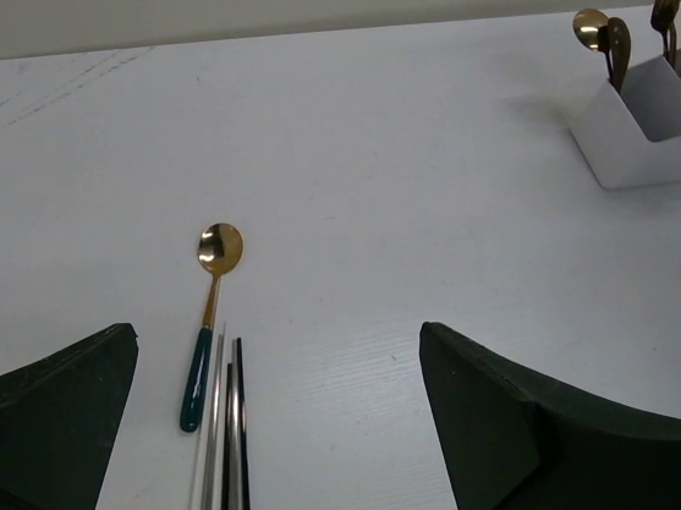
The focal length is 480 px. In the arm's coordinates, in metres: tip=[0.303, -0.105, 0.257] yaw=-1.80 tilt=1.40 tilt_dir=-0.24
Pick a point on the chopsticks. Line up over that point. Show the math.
Chopsticks: pixel (231, 470)
Where the gripper would land: (267, 460)
Gap right in the image ≈ -0.027 m
Gap up in the image ≈ -0.008 m
Image right, in the arm's axes = (cos(yaw), sin(yaw)) = (cos(-1.80), sin(-1.80)) = (-0.227, -0.974)
Image up, in the arm's axes = (-sin(yaw), cos(yaw)) = (0.974, -0.227)
Move = gap right × image right + gap up × image up = -0.027 × (-0.227, -0.974) + (-0.008) × (0.974, -0.227) = (-0.002, 0.028) m
Goal = tip + move = (0.303, -0.105) + (-0.002, 0.028) = (0.301, -0.077) m
Distance to move = √((-0.002)² + 0.028²) = 0.028 m
Already lined up (within 0.02 m)? 0.028 ≥ 0.02, so no
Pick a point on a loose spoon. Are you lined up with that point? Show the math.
Loose spoon: pixel (210, 311)
Where the gripper would land: (267, 460)
Gap right in the image ≈ -0.052 m
Gap up in the image ≈ 0.121 m
Image right, in the arm's axes = (cos(yaw), sin(yaw)) = (cos(-1.80), sin(-1.80)) = (-0.227, -0.974)
Image up, in the arm's axes = (-sin(yaw), cos(yaw)) = (0.974, -0.227)
Move = gap right × image right + gap up × image up = -0.052 × (-0.227, -0.974) + 0.121 × (0.974, -0.227) = (0.130, 0.023) m
Goal = tip + move = (0.303, -0.105) + (0.130, 0.023) = (0.433, -0.082) m
Distance to move = √(0.130² + 0.023²) = 0.132 m
Lined up (within 0.02 m)? 0.132 ≥ 0.02, so no
